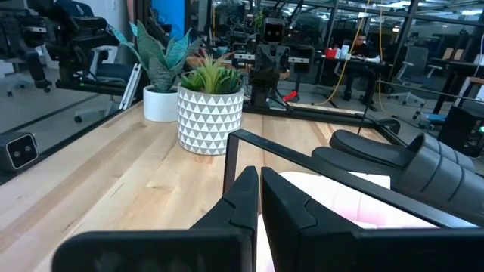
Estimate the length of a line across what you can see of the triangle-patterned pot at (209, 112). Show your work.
Physical size ≈ 12.3 cm
Edge pixels: (177, 119), (239, 123)
Apparent size = sqrt((239 - 177)^2 + (123 - 119)^2) = 62 px
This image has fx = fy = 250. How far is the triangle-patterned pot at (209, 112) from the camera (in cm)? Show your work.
Depth = focal length * physical size / apparent size = 250 * 12.3 / 62 = 49.6 cm
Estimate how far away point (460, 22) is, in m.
4.09
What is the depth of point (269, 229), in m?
0.09
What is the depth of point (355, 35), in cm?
470.7
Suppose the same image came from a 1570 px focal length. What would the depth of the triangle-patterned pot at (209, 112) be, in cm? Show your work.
Depth = focal length * physical size / apparent size = 1570 * 12.3 / 62 = 311.5 cm
